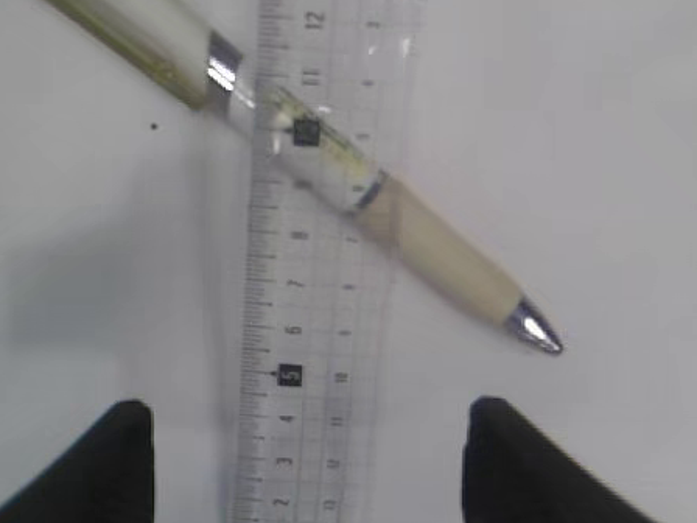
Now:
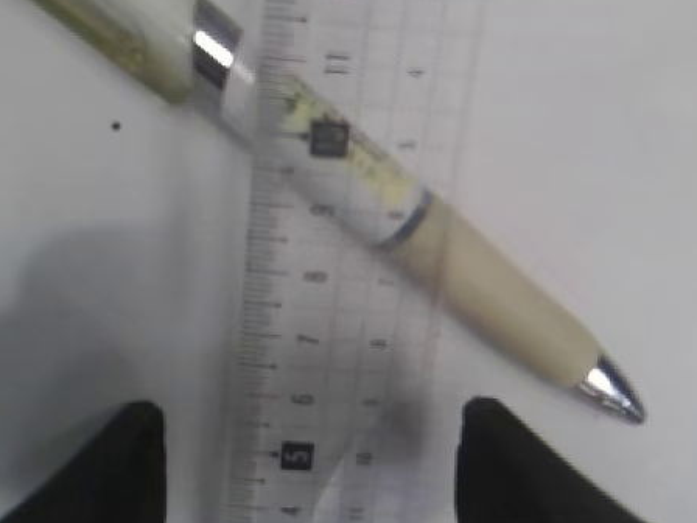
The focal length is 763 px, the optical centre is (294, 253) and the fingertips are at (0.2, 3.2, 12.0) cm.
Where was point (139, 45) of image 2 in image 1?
[169, 67]
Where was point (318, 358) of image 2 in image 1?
[304, 298]
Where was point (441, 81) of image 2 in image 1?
[386, 89]
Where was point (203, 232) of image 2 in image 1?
[216, 202]
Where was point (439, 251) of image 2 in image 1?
[392, 216]
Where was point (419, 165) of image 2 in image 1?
[373, 151]
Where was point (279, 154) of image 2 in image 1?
[270, 144]
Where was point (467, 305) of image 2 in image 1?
[415, 259]
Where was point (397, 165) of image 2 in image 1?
[358, 151]
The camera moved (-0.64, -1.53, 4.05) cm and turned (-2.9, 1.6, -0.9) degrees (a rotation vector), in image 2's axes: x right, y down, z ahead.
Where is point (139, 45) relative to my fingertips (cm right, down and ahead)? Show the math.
In image 1: (169, 67)
Lens distortion: small
Corrected for the turn = (169, 67) rotated by (2.9, -1.6, 0.9) degrees = (148, 22)
Parallax in y = 22 - 45 = -23 px
Pixels from centre = 22 - 253 = -231 px
Depth = (focal length * move down - pixels from centre * move ahead) / parallax = (763 * (-1.53) - (-231) * 4.05) / (-23) = (-1167.39 - (-935.55)) / (-23) = -231.84 / (-23) = 10.1 cm
Right of the camera = (x - centre x) * depth / focal length = (139 - 294) * 10.1 / 763 = -2.1 cm
Down from the camera = (y - centre y) * depth / focal length = (45 - 253) * 10.1 / 763 = -2.8 cm
Offset = (right, down, depth) - fingertips = (-2.1, -2.8, 10.1) - (0.2, 3.2, 12.0) = (-2.3, -6.0, -1.9) cm
Between the fingers? no
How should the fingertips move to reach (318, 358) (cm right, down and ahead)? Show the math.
In image 1: (304, 298)
Lens distortion: small
Corrected for the turn = (304, 298) rotated by (2.9, -1.6, 0.9) degrees = (282, 259)
Parallax in y = 259 - 358 = -99 px
Pixels from centre = 259 - 253 = 6 px
Depth = (focal length * move down - pixels from centre * move ahead) / parallax = (763 * (-1.53) - 6 * 4.05) / (-99) = (-1167.39 - 24.3) / (-99) = -1191.69 / (-99) = 12.0 cm
Right of the camera = (x - centre x) * depth / focal length = (318 - 294) * 12.0 / 763 = 0.4 cm
Down from the camera = (y - centre y) * depth / focal length = (358 - 253) * 12.0 / 763 = 1.7 cm
Offset = (right, down, depth) - fingertips = (0.4, 1.7, 12.0) - (0.2, 3.2, 12.0) = (0.2, -1.5, 0.0) cm
Between the fingers? maybe
